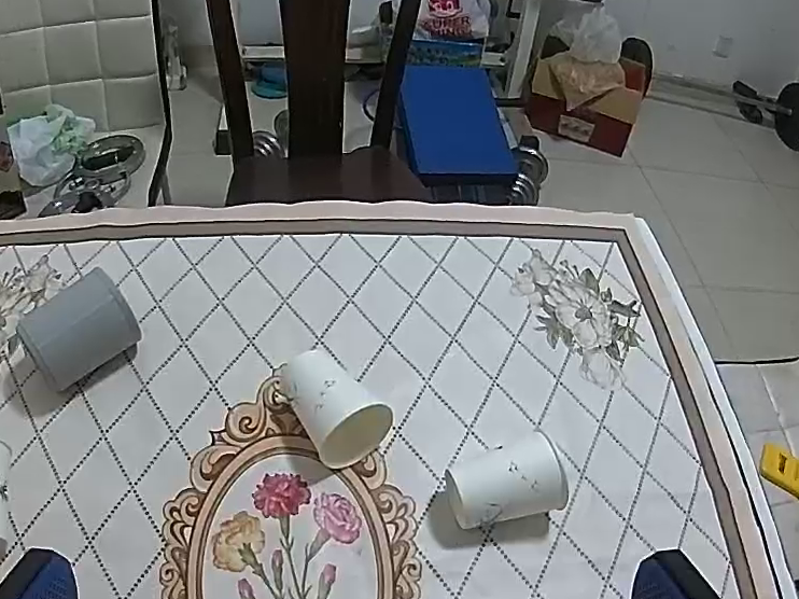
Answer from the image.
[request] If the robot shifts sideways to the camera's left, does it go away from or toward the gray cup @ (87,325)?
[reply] toward
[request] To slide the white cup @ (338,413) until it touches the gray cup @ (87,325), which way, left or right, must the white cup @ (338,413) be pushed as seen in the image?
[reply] left
